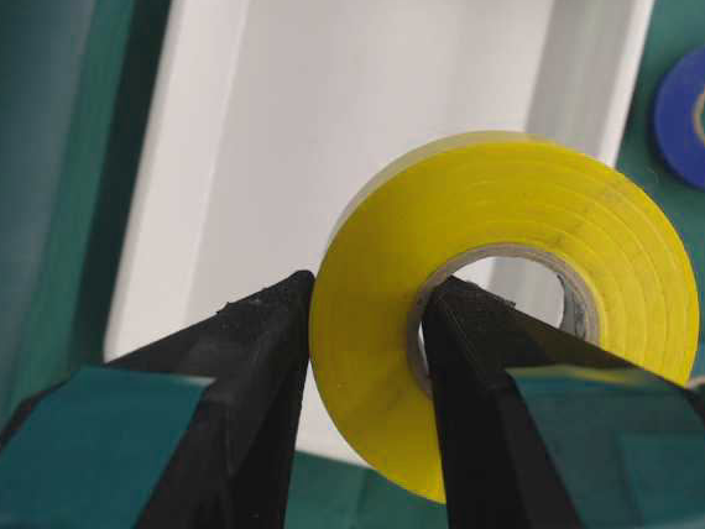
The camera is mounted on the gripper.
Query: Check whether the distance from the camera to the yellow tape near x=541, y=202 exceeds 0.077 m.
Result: Yep.
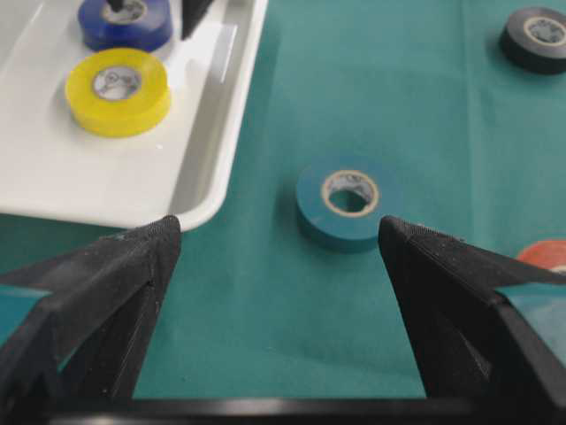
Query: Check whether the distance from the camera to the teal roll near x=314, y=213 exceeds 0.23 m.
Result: Yep.
